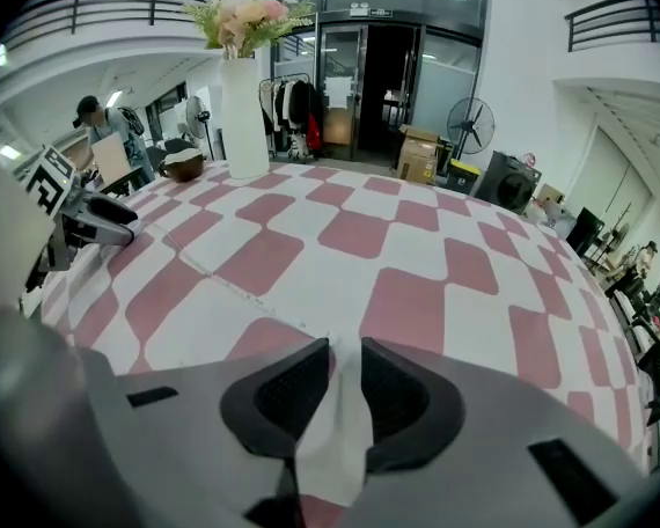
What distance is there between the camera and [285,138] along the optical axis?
2764 millimetres

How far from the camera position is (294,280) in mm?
147

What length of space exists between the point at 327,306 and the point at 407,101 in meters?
3.345

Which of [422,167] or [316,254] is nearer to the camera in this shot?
[316,254]

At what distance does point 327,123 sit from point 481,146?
8.160 ft

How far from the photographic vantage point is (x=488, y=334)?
0.105m

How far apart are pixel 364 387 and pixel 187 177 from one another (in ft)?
1.724

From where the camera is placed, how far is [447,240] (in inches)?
7.41

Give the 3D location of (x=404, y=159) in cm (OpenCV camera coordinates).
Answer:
(97.1, -138.3, 196.3)

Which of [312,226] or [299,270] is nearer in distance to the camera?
[299,270]

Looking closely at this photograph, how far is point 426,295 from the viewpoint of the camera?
134mm

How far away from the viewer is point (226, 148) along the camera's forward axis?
0.299 m

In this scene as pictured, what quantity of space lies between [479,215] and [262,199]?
0.372m

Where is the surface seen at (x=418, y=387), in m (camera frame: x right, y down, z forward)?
(0.035, 0.051, 0.058)

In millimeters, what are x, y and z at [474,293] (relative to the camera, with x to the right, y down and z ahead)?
(133, 29, 133)

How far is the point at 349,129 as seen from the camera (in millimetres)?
2513

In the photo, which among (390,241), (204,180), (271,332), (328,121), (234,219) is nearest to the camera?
(271,332)

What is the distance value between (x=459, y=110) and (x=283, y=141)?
9.744ft

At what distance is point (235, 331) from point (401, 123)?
3.396 meters

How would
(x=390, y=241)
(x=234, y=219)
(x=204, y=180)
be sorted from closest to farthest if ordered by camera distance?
(x=390, y=241)
(x=234, y=219)
(x=204, y=180)

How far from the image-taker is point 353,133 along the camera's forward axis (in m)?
2.546

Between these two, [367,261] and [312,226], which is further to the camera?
[312,226]

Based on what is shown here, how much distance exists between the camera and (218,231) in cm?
19.8
